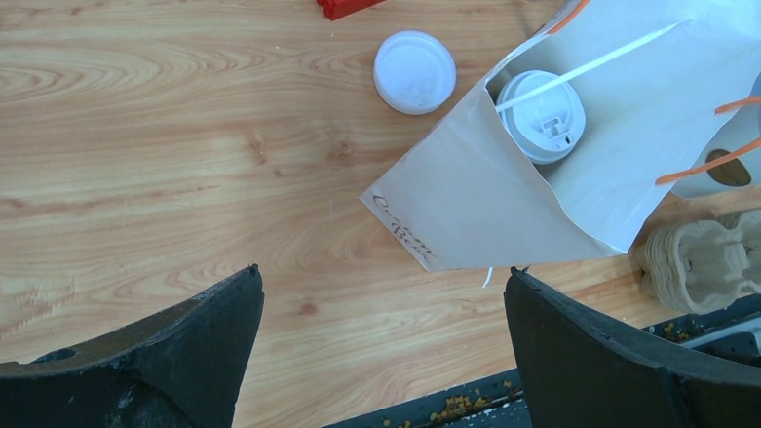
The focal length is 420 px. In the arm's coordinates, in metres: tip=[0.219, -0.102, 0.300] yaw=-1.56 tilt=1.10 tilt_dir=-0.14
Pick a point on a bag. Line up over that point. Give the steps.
Bag: at (660, 52)
Spot straight below the gripper: (303, 295)
Error right in the image ≈ 0.246 m
Error up in the image ≈ 0.186 m
Image right, in the arm's axes = (cos(yaw), sin(yaw)) = (cos(-1.56), sin(-1.56)) = (0.011, -1.000)
Image up, in the arm's axes = (-sin(yaw), cos(yaw)) = (1.000, 0.011)
Move = error right × image right + error up × image up = 0.246 × (0.011, -1.000) + 0.186 × (1.000, 0.011) = (0.189, -0.244) m
New position = tip + move = (0.219, -0.102) + (0.189, -0.244) = (0.408, -0.346) m
Distance to move = √(0.189² + (-0.244)²) = 0.309 m
Lined up before moving (within 0.02 m)? 0.309 ≥ 0.02, so no
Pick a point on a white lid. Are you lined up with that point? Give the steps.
White lid: at (415, 73)
Spot straight below the gripper: (303, 295)
Error right in the image ≈ 0.109 m
Error up in the image ≈ 0.245 m
Image right, in the arm's axes = (cos(yaw), sin(yaw)) = (cos(-1.56), sin(-1.56)) = (0.011, -1.000)
Image up, in the arm's axes = (-sin(yaw), cos(yaw)) = (1.000, 0.011)
Move = error right × image right + error up × image up = 0.109 × (0.011, -1.000) + 0.245 × (1.000, 0.011) = (0.246, -0.106) m
New position = tip + move = (0.219, -0.102) + (0.246, -0.106) = (0.465, -0.208) m
Distance to move = √(0.246² + (-0.106)²) = 0.268 m
Lined up (within 0.02 m)? 0.268 ≥ 0.02, so no
